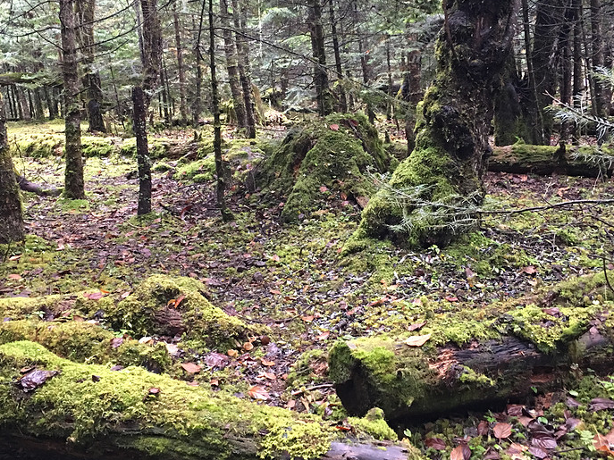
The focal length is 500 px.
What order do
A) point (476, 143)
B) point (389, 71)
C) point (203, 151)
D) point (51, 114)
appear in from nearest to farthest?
point (476, 143), point (203, 151), point (389, 71), point (51, 114)

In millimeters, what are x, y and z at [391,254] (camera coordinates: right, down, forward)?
(1196, 324, 7052)

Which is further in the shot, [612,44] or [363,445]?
[612,44]

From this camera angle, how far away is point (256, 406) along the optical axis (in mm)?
3665

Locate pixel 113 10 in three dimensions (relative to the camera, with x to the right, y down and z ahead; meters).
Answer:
(-10.76, -12.28, 26.81)

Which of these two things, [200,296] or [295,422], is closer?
[295,422]

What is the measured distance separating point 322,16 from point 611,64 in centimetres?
858

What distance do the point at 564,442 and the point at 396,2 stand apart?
992 cm

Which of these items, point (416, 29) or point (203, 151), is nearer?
point (416, 29)

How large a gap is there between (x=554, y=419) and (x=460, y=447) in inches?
33.4

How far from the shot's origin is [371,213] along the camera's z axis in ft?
24.7

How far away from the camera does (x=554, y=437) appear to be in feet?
13.2

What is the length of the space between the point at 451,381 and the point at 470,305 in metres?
1.85

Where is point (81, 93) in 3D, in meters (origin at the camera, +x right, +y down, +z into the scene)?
(-4.77, -2.91, 10.31)

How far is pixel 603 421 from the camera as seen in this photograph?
13.4 feet

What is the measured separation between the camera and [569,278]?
6230 mm

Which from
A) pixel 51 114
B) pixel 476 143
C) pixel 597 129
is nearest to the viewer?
pixel 597 129

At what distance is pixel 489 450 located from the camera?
3975mm

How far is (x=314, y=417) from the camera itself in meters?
3.66

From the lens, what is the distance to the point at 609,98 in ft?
41.1

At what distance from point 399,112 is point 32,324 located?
43.8 feet

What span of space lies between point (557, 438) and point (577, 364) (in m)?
0.79

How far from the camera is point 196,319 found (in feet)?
18.2
